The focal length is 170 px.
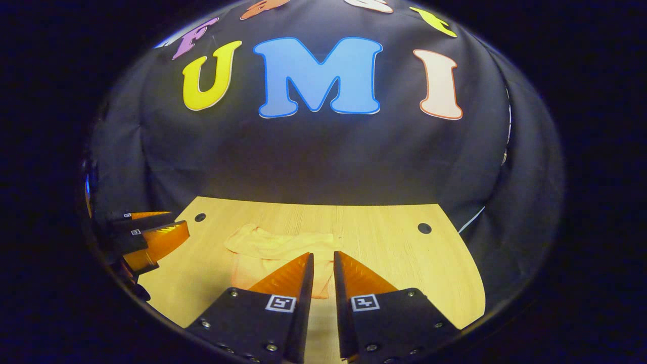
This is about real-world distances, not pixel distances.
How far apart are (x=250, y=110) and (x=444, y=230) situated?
800 millimetres

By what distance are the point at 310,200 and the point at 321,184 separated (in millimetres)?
93

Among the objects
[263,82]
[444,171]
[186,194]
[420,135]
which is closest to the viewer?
[263,82]

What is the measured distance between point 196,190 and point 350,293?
2.727ft

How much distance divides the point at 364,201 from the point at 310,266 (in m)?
0.508

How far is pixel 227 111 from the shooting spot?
42.2 centimetres

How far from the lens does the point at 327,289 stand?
308mm

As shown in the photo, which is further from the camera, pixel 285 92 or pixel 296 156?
pixel 296 156

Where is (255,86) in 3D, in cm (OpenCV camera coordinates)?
(-21.4, -34.8, 37.9)

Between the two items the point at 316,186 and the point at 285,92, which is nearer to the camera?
the point at 285,92

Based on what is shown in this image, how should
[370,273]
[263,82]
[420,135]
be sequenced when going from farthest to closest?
[420,135] → [263,82] → [370,273]

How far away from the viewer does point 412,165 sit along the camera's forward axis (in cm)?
49.6

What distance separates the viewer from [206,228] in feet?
1.494

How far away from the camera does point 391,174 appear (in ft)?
1.729

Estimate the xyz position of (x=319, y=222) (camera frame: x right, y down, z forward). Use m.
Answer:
(-0.016, 0.139, 0.537)

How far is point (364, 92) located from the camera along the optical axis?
382 mm

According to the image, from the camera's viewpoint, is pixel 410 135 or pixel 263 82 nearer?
pixel 263 82

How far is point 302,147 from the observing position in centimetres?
49.7

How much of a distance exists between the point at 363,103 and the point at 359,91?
0.045m

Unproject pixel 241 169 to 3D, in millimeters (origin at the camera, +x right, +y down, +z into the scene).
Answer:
(-309, -70, 547)

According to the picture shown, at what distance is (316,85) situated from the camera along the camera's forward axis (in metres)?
0.380

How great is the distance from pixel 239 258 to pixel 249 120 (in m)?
0.477

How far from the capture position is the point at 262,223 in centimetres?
51.9
